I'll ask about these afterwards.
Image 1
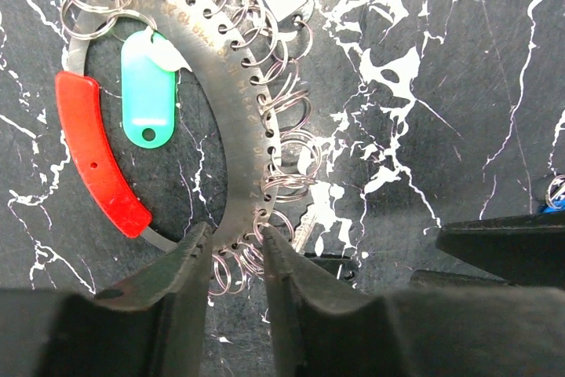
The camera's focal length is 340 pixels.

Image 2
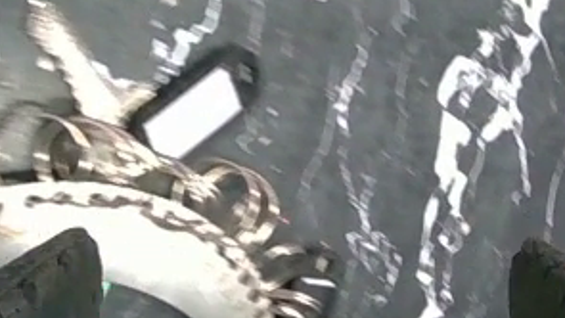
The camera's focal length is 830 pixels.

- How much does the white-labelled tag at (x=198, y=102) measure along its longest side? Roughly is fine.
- 4 cm
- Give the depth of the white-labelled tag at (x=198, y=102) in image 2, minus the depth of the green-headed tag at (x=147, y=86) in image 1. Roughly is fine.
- 8 cm
